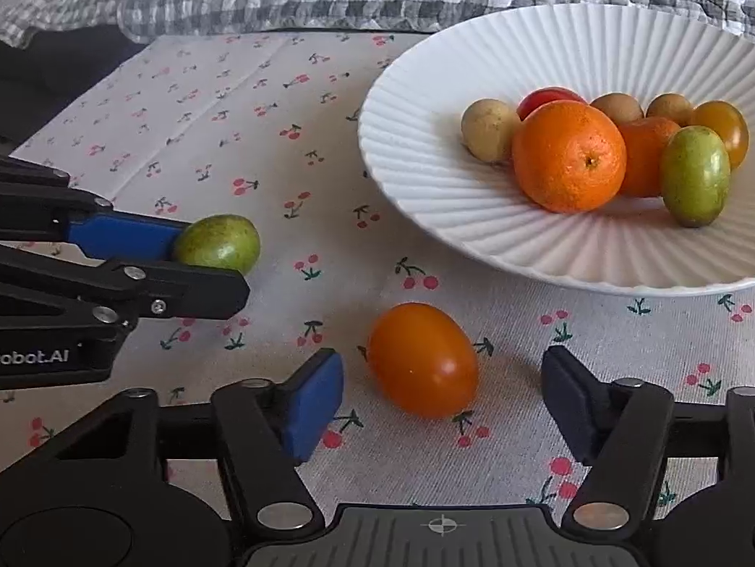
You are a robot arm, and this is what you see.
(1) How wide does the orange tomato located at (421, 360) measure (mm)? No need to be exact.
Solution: around 30 mm
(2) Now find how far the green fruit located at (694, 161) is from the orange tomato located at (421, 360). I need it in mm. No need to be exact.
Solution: around 114 mm
